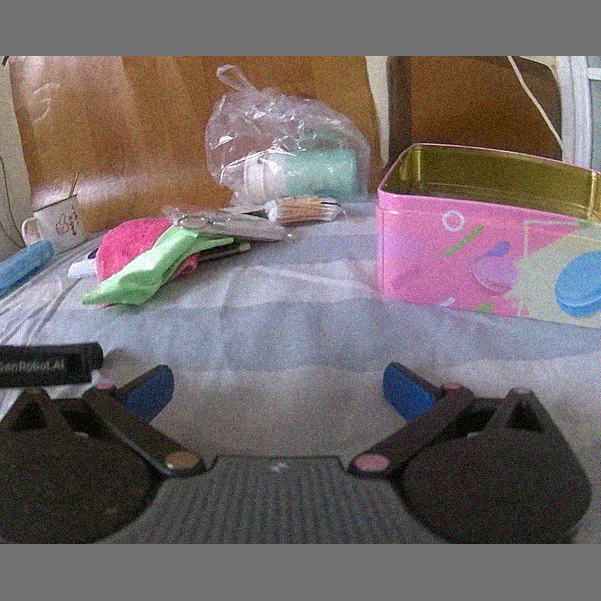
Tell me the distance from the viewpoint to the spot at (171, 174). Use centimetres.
~47.5 cm
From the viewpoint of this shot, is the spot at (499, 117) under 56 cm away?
yes
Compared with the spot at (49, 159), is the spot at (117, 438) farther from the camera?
no
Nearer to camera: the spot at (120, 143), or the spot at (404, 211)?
the spot at (404, 211)
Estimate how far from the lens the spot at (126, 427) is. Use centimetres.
~6.6 cm
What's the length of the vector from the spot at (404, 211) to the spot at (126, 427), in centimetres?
~16.7 cm
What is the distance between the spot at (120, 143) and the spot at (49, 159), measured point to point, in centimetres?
~19.1 cm
